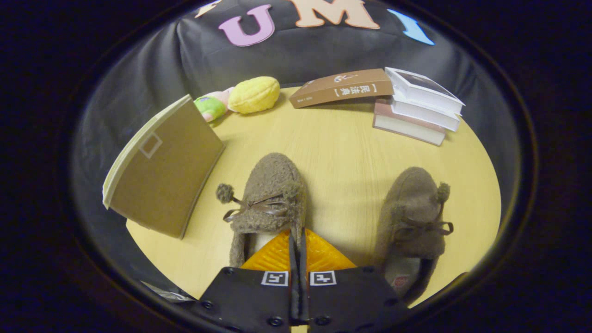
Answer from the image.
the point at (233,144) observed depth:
0.35 metres.
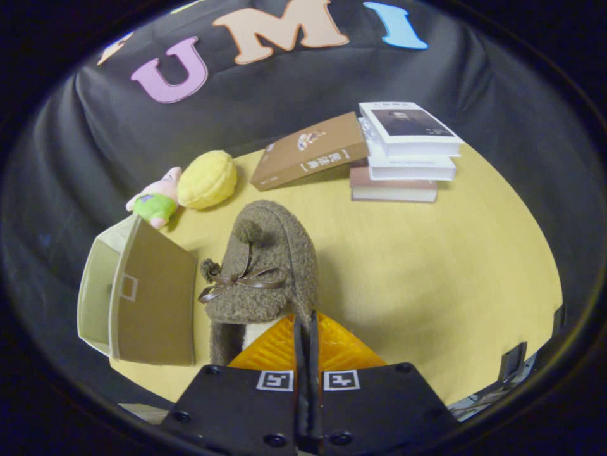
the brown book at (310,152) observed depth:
0.40 metres.
